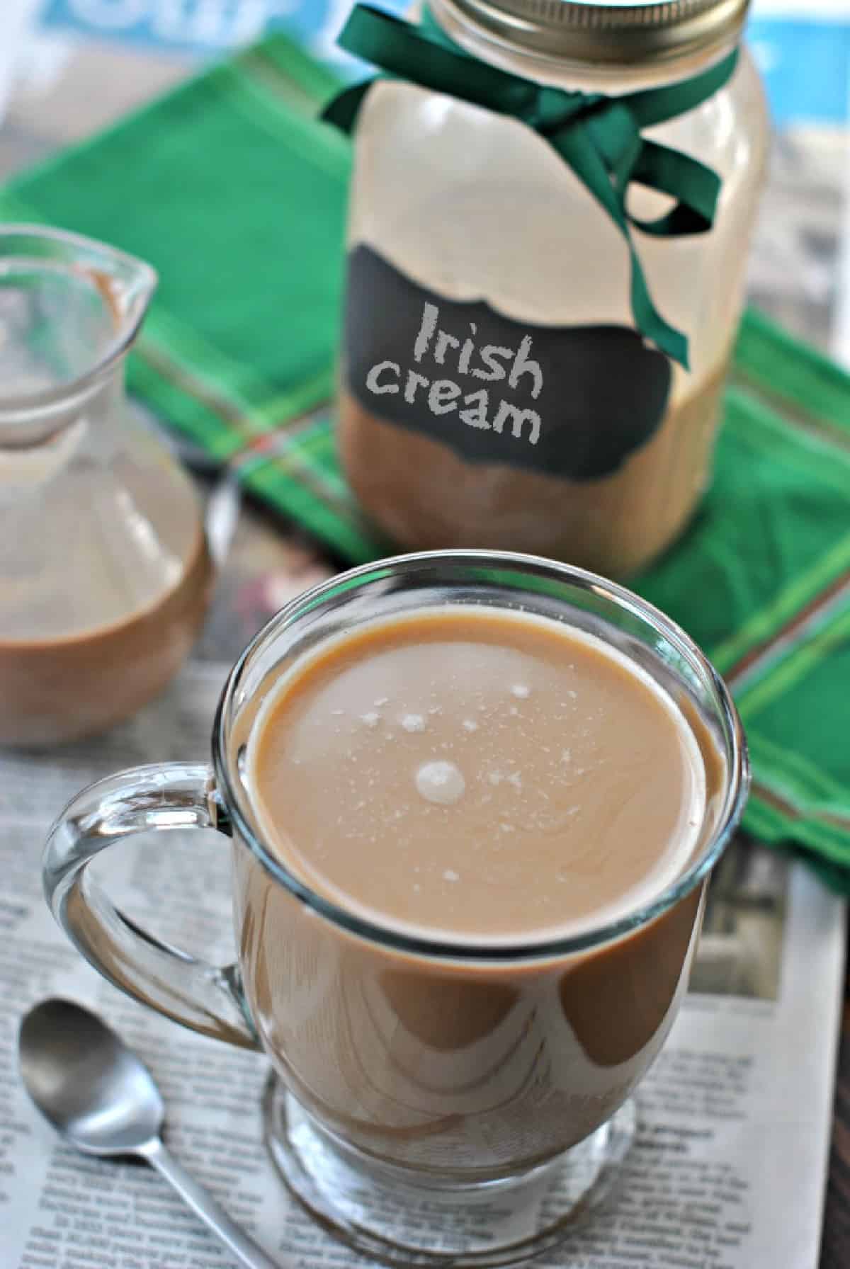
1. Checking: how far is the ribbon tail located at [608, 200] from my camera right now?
480 millimeters
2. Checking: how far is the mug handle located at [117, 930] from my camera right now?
436 millimeters
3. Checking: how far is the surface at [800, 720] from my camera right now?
546 millimeters
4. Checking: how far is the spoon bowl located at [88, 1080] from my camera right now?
465 millimeters
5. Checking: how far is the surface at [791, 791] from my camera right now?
528 millimeters
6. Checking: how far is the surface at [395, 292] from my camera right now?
506 millimeters
